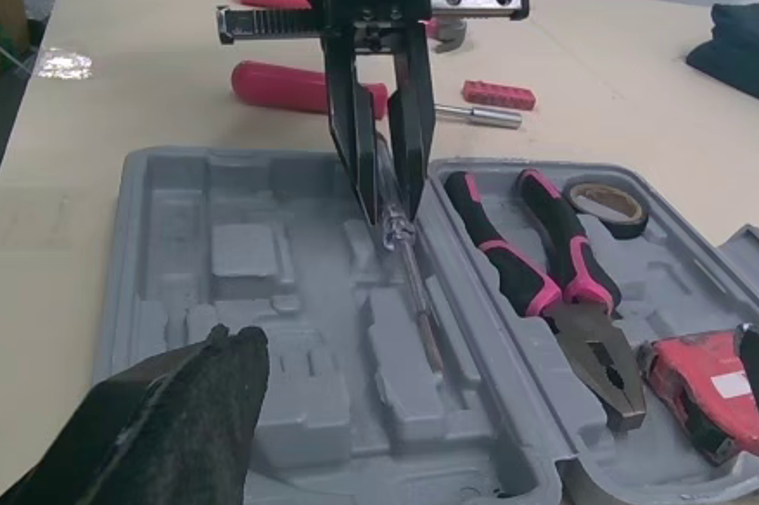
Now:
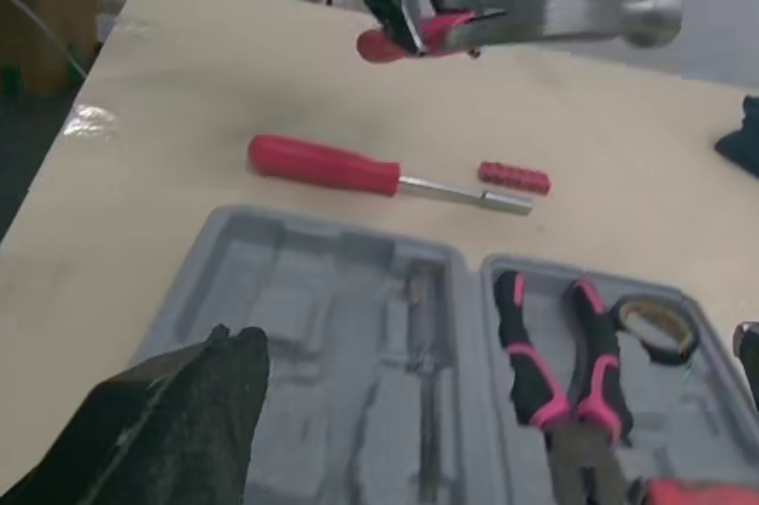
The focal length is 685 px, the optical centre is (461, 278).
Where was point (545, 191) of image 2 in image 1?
[530, 105]
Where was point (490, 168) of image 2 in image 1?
[474, 87]
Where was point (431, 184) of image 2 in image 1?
hidden
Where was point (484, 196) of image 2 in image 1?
[473, 113]
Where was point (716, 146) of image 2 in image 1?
[688, 58]
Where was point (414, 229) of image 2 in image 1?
hidden
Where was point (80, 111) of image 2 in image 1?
[52, 59]
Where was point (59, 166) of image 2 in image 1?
[34, 109]
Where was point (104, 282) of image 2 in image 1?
[104, 212]
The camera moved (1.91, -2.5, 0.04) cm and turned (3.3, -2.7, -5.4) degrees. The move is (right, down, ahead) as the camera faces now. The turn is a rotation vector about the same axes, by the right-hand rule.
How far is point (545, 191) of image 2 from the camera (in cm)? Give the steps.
Same point in image 1: (530, 105)
Lens distortion: small
Without the rotation = (530, 105) rotated by (-3.3, 2.7, 5.4) degrees = (576, 154)
Parallax in y = 154 - 191 = -37 px
Pixels from centre = 154 - 278 = -124 px
Depth = (focal length × move down - pixels from centre × move ahead) / parallax = (685 × (-2.5) - (-124) × 0.04) / (-37) = (-1712.5 - (-4.96)) / (-37) = -1707.54 / (-37) = 46.1 cm
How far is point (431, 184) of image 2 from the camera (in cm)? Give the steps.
Same point in image 1: hidden, so can't triangulate
Estimated depth ≈ 41.8 cm
